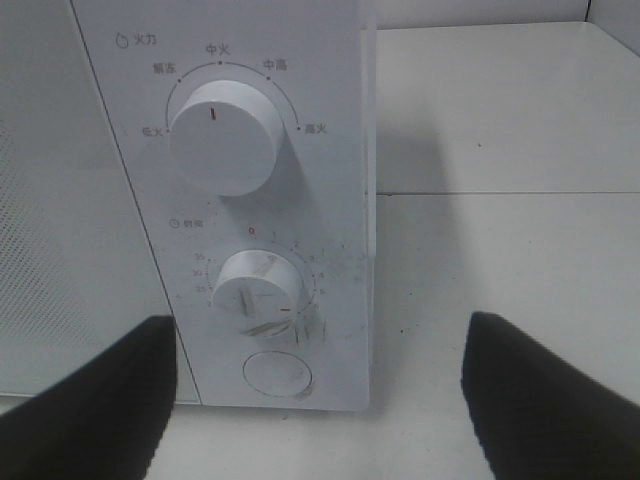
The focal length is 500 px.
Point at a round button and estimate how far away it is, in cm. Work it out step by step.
Location: (276, 374)
Opposite edges: (244, 374), (311, 374)
Size in pixels = 311 - 244 = 67 px
Physical size: about 3.5 cm
Depth = focal length * physical size / size in pixels = 500 * 3.5 / 67 = 26.1 cm
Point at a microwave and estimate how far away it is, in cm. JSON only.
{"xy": [187, 142], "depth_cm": 16.7}
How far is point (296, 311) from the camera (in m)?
0.21
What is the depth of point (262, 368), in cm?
25.6
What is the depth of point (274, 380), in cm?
26.0
